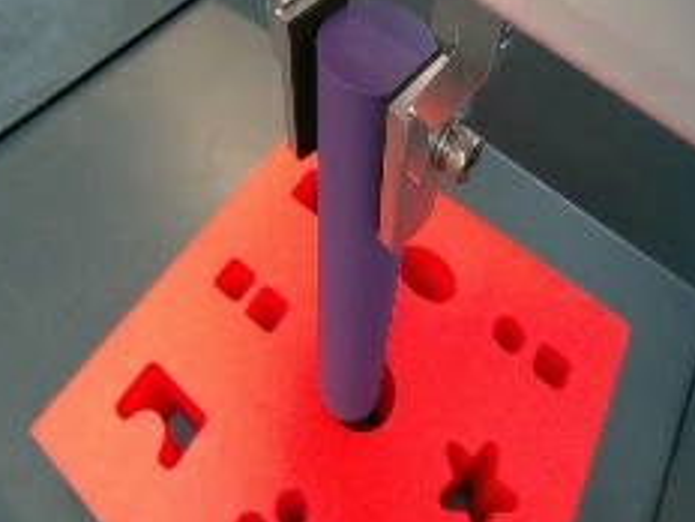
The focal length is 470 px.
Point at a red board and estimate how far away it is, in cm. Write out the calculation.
Location: (199, 436)
Edge pixels: (99, 351), (576, 504)
Span in pixels = √((576 − 99)² + (504 − 351)²) = 501 px
Physical span ≈ 24.7 cm
Depth = focal length × physical span ÷ span in pixels = 470 × 24.7 ÷ 501 = 23.2 cm
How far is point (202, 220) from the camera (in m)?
0.35
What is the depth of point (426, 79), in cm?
12.1
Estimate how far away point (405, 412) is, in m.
0.24
